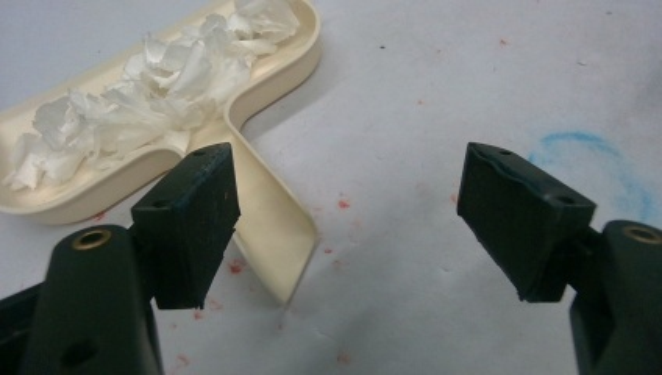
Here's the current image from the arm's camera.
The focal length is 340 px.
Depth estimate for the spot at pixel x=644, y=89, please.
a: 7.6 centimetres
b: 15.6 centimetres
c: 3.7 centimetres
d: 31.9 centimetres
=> b
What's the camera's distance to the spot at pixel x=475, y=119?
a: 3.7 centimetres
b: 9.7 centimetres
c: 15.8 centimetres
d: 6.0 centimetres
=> c
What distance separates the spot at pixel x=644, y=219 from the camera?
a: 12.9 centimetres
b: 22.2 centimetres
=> a
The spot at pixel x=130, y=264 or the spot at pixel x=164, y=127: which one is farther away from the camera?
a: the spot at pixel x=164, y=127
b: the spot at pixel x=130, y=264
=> a
